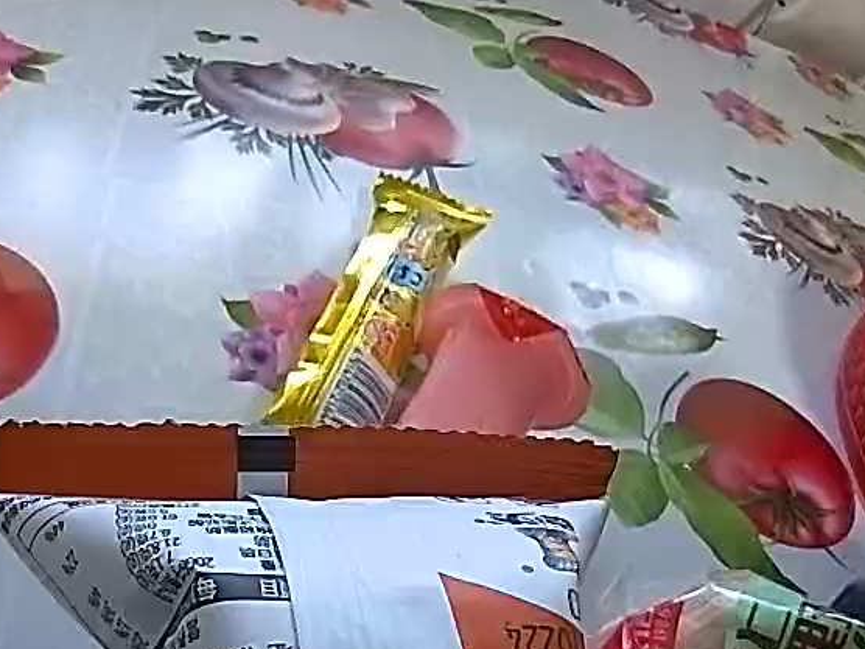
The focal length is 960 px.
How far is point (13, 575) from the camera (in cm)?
18.9
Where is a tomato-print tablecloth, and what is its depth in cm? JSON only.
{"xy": [47, 103], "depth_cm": 30.0}
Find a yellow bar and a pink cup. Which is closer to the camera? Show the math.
Yellow bar: at (389, 305), depth ≈ 23.8 cm
Pink cup: at (498, 368), depth ≈ 21.6 cm
Depths: 21.6 < 23.8
Answer: pink cup
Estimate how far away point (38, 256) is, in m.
0.25
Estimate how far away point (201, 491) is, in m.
0.12
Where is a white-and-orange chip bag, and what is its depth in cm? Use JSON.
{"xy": [311, 632], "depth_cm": 8.6}
